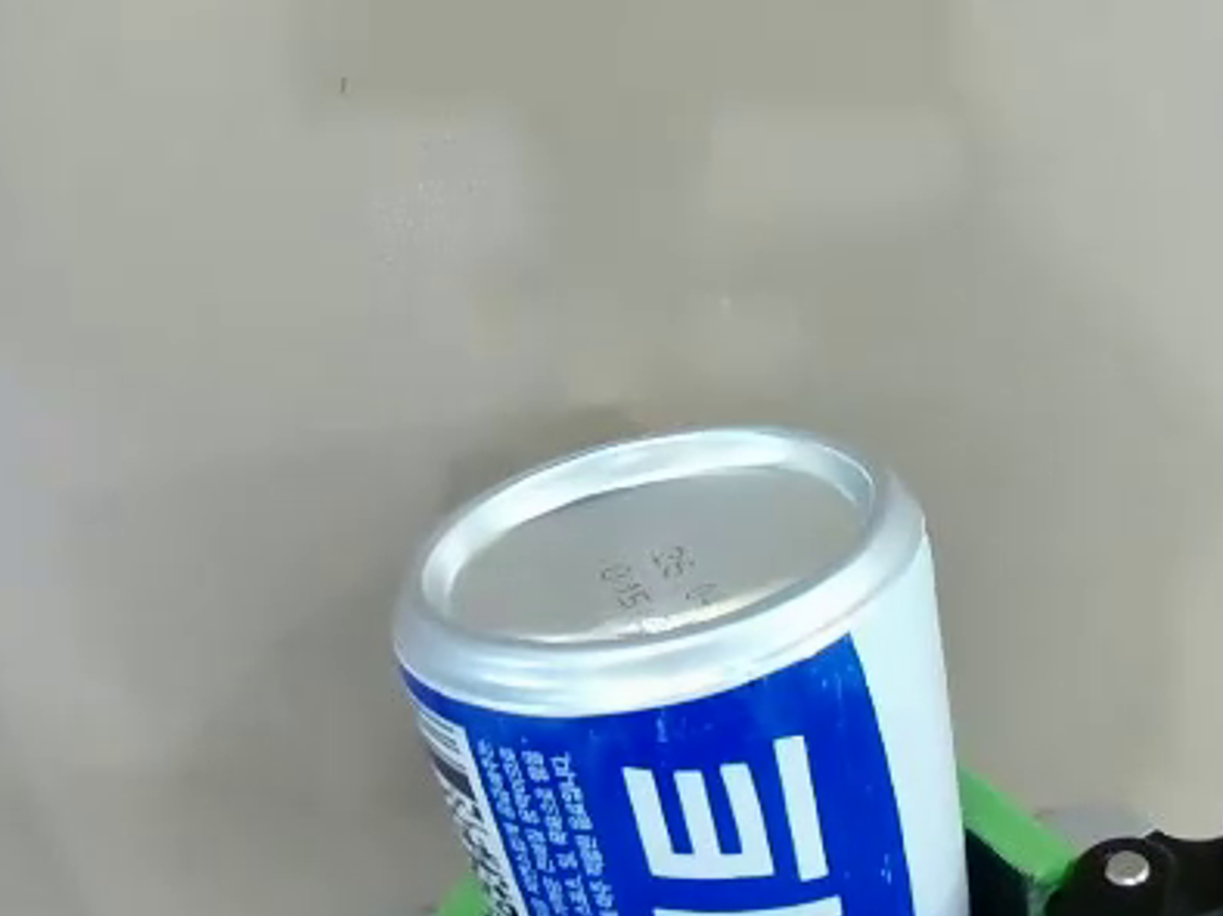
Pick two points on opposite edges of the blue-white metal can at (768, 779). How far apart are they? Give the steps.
Real size ≈ 4.6 cm
Edges: (453, 814), (950, 760)
Size in the image = √((950 - 453)² + (814 - 760)²) = 500 px
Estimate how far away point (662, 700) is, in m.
0.08
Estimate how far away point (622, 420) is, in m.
0.14
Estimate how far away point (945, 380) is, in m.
0.14
